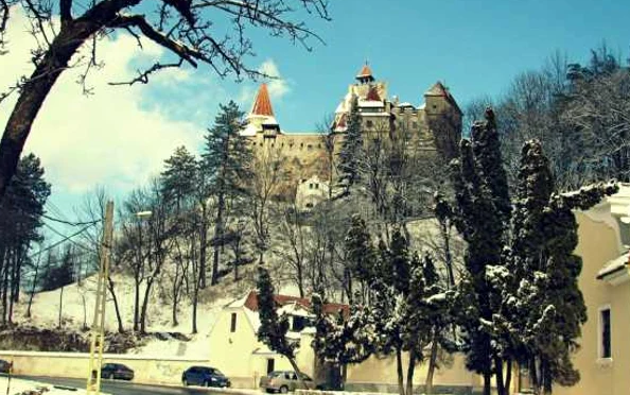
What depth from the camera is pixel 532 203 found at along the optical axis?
23.3 meters

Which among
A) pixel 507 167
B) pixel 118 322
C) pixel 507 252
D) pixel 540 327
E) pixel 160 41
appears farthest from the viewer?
pixel 118 322

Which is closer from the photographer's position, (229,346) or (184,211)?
(229,346)

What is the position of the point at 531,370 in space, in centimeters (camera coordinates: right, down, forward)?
(658, 523, 2265)

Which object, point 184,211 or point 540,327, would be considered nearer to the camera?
point 540,327

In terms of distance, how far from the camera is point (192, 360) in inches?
2013

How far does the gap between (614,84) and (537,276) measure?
35.1 meters

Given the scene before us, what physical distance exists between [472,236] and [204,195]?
50.3 metres

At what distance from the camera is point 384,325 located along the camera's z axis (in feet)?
106

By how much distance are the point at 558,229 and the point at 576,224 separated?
2.00 ft

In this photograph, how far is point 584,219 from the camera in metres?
25.5

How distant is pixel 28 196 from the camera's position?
56632 millimetres

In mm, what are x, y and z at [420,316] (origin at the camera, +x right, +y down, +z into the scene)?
(4213, 4761, 29841)

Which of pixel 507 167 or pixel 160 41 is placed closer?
pixel 160 41

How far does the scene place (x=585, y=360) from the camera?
24.0 m

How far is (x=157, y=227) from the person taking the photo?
70646 mm

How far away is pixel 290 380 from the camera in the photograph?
1664 inches

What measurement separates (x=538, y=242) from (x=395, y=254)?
31.4ft

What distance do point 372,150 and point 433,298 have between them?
37.7 meters

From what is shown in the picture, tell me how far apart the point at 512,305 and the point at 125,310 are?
52.7m

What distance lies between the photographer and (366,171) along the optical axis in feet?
215

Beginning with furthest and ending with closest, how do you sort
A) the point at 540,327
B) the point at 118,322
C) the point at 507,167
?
the point at 118,322 > the point at 507,167 > the point at 540,327

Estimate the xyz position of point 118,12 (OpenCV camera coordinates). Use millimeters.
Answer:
(-2042, -1922, 7778)
